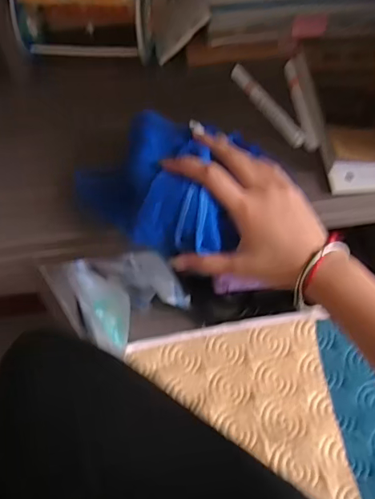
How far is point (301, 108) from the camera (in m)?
0.483
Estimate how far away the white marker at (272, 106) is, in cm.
48.6
